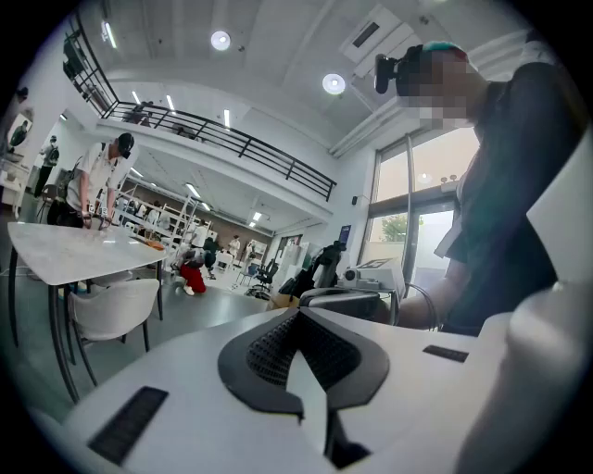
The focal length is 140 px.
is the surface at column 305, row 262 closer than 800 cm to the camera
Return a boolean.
True
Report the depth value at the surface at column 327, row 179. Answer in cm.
391.2
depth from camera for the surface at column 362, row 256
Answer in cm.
270.9
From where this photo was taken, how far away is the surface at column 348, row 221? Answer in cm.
297.9
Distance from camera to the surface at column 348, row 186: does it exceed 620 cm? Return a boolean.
False
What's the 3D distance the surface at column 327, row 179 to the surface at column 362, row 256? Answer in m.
2.505
